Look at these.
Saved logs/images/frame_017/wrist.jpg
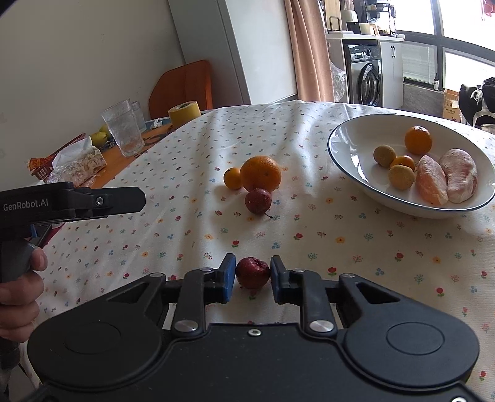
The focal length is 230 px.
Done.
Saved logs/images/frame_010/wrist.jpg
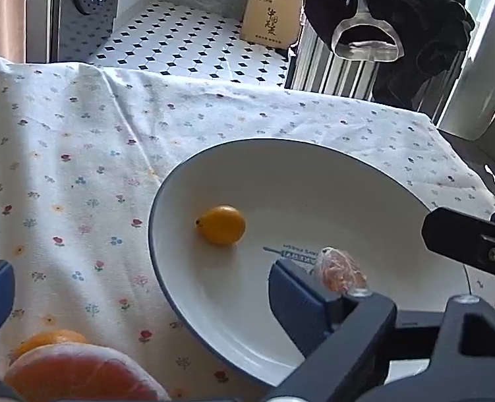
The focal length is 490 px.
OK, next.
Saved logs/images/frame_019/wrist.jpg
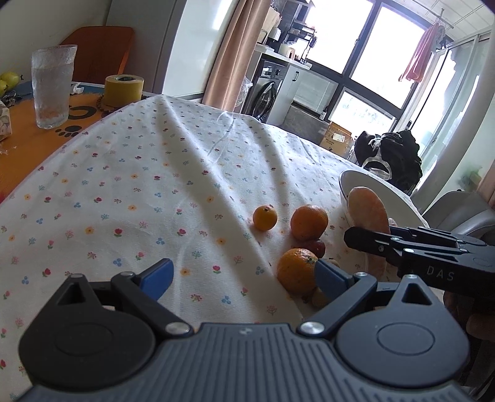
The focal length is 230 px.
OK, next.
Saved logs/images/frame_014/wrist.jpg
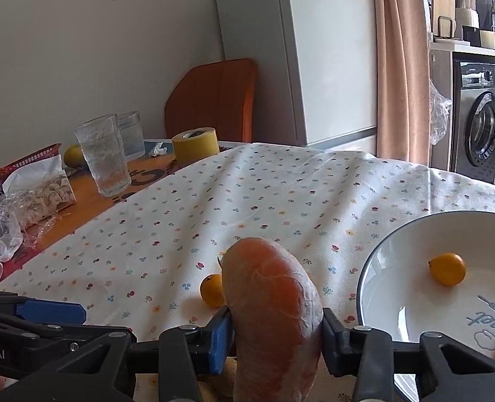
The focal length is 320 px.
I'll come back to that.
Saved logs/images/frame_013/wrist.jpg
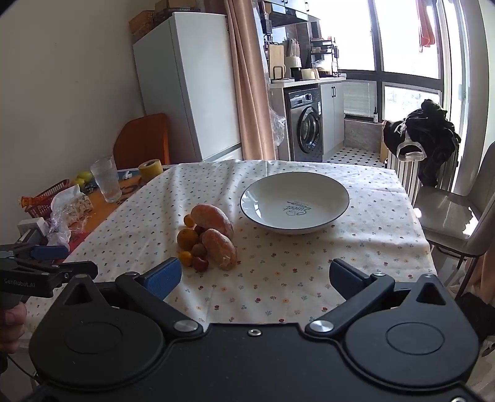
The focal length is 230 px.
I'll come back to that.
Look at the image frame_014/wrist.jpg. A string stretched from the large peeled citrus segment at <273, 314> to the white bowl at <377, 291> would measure 4 in.
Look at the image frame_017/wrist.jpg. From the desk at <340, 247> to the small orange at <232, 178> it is 6 in.
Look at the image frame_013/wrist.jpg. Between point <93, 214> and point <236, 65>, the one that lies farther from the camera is point <236, 65>.
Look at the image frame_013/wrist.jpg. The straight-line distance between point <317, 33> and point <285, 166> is 107 in.
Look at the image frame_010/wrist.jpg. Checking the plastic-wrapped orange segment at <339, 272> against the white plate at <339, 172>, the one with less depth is the plastic-wrapped orange segment.
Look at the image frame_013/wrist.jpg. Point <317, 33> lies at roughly 89 in from the camera.
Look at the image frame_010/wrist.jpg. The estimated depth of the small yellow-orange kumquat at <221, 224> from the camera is 12 in.
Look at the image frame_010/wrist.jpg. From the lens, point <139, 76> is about 18 in away.
